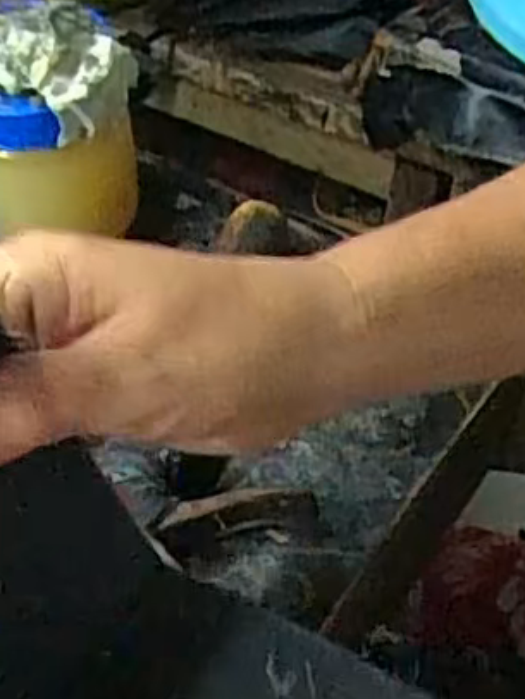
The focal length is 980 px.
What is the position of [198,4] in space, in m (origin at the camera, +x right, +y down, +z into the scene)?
(-0.072, -0.379, 1.119)

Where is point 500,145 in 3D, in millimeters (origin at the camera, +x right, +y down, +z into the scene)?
(174, -148, 743)

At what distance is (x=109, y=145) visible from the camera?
1.406ft

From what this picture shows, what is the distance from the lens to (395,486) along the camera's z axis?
37.7 centimetres

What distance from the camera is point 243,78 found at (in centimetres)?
111.9

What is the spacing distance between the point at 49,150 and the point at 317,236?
13.6cm

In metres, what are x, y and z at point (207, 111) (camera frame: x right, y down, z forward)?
(-0.064, -0.271, 1.150)

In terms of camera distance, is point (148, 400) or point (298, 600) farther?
point (298, 600)

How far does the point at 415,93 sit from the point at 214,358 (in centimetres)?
57.3

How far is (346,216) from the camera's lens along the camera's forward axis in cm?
124.0

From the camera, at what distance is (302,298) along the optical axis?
253 mm

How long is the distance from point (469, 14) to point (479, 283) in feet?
1.77

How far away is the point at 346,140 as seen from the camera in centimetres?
107.6

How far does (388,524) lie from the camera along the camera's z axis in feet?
1.19

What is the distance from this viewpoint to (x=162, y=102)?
1187 millimetres

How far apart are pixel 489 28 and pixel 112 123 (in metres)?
0.41

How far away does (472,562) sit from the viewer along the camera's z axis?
61.7 cm

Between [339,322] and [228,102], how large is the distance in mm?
925

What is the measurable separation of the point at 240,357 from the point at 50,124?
0.696 ft

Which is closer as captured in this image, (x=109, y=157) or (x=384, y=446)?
(x=384, y=446)

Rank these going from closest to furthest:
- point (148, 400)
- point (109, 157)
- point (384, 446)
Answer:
1. point (148, 400)
2. point (384, 446)
3. point (109, 157)

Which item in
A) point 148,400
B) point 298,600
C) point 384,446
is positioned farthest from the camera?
point 384,446
